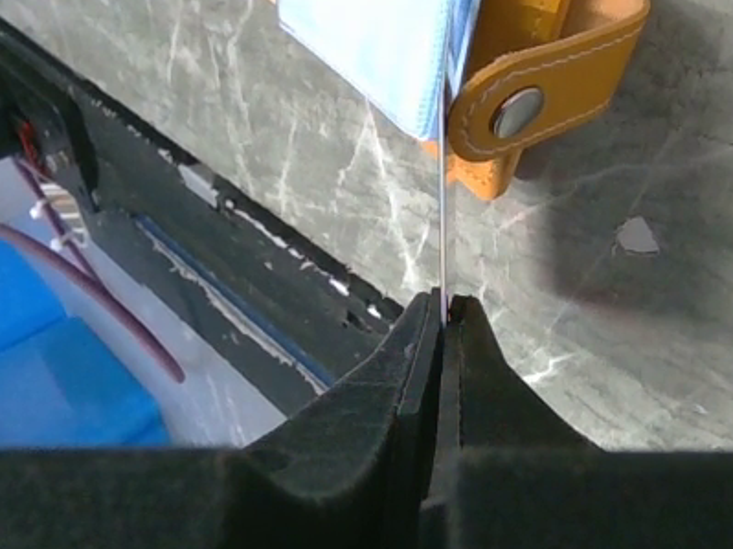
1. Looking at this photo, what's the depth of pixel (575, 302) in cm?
18.8 centimetres
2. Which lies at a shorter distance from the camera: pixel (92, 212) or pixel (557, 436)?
pixel (557, 436)
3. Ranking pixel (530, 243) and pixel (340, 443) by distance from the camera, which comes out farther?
pixel (530, 243)
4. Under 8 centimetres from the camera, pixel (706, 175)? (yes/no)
no
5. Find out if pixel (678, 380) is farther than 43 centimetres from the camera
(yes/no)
no
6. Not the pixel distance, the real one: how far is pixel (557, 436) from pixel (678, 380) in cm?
10.4 centimetres
